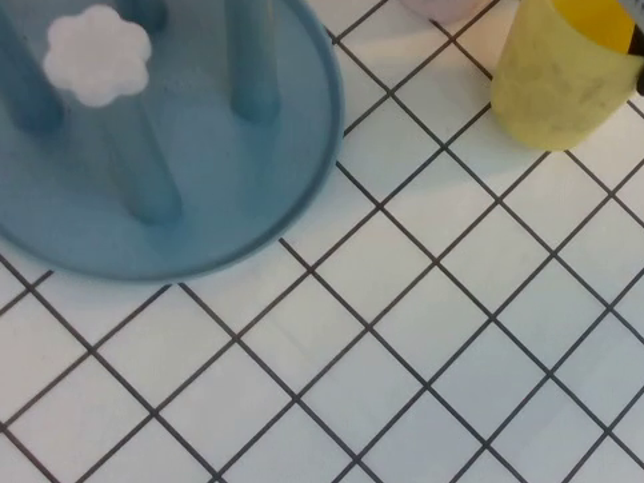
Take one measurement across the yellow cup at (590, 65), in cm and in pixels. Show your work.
Physical size ≈ 6.4 cm
Edges: (509, 34), (635, 83)
Size in pixels = √((635 - 509)² + (83 - 34)²) = 135 px
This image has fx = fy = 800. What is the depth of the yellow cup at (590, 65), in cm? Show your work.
Depth = focal length · physical size / size in pixels = 800 · 6.4 / 135 = 37.9 cm
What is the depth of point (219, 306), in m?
0.388
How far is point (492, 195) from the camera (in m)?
0.426
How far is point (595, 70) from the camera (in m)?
0.346
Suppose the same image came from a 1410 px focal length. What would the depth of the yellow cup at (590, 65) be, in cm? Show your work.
Depth = focal length · physical size / size in pixels = 1410 · 6.4 / 135 = 66.8 cm
